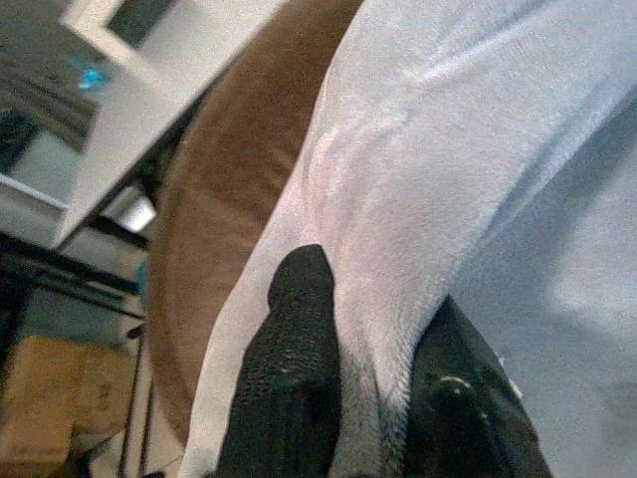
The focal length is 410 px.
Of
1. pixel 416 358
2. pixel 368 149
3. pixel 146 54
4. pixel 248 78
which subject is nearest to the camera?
pixel 416 358

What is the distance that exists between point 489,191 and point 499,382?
29 millimetres

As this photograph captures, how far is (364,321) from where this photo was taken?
6.5 centimetres

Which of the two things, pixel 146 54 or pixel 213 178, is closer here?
pixel 213 178

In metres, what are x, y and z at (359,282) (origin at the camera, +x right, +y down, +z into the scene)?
(0.006, 0.007, 0.069)

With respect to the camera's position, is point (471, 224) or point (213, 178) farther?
point (213, 178)

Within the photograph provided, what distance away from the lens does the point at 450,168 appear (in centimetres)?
7.0

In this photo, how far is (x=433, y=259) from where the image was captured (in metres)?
0.064

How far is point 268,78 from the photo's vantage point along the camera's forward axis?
20.50 inches

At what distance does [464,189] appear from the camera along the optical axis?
0.067m

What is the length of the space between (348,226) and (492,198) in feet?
0.090

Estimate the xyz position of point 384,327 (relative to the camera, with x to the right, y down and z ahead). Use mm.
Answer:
(10, 14, 63)

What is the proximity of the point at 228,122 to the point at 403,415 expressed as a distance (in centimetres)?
53.4

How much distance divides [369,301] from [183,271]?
0.510 meters

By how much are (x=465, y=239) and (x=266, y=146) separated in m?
0.493

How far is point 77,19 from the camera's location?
109.3cm

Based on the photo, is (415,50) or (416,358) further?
(415,50)

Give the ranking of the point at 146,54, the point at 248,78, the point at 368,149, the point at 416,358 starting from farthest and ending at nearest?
the point at 146,54 > the point at 248,78 > the point at 368,149 > the point at 416,358

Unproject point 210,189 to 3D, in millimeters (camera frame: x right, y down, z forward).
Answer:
(-152, -67, 549)

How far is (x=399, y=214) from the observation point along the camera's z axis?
71 mm

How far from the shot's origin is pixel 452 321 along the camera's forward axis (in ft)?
0.202

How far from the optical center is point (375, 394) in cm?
6.2

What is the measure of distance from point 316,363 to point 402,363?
0.044 feet
